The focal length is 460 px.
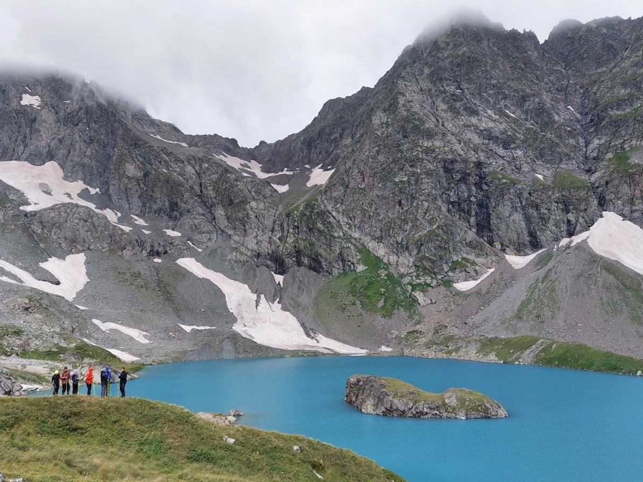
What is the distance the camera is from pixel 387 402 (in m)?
58.3

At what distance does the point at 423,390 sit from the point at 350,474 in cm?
3911

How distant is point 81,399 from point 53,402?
4.36 feet

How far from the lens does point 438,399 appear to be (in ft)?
191

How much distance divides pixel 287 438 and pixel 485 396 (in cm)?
3888

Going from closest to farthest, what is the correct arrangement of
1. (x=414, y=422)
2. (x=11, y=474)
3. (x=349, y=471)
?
(x=11, y=474)
(x=349, y=471)
(x=414, y=422)

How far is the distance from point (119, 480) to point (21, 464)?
3.77 meters

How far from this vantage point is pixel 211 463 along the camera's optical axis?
22636mm

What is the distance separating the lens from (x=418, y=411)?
56.8 meters

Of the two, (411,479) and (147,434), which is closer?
(147,434)

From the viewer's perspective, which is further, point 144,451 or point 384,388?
point 384,388

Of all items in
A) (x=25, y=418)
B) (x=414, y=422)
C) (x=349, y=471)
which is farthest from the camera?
(x=414, y=422)

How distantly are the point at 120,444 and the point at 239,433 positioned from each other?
690 cm

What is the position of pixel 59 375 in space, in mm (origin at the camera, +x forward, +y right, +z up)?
(30197, -17497, -9034)

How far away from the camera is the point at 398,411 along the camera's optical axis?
57201mm

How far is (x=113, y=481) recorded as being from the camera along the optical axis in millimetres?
17392

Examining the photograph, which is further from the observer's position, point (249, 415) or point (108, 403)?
point (249, 415)

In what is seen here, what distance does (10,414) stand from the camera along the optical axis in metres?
21.0

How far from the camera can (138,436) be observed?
22.7m

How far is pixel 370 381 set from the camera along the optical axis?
62.0 metres

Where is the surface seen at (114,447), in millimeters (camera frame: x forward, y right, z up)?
(21349, -9727, -9765)

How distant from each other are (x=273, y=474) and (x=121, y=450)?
7733 millimetres

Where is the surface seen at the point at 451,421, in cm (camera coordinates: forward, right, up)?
(5433, 1512, -2123)
